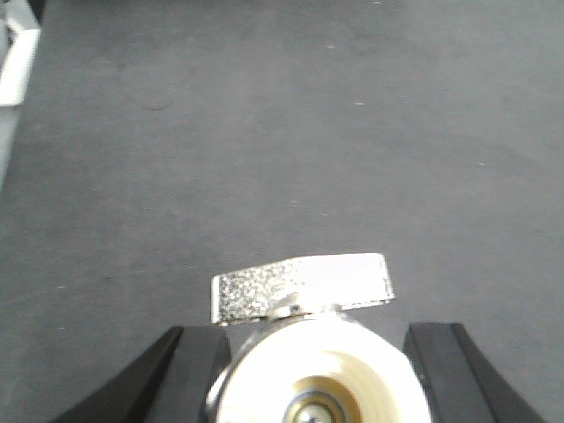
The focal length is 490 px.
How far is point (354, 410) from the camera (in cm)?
10.4
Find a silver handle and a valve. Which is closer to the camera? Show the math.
Silver handle: at (301, 286), depth ≈ 12.9 cm
Valve: at (320, 399), depth ≈ 10.7 cm
Depths: 10.7 < 12.9
Closer to the camera: valve
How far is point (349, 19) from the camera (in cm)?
75.0
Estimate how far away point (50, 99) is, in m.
0.649
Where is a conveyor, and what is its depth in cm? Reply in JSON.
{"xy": [320, 148], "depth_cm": 61.0}
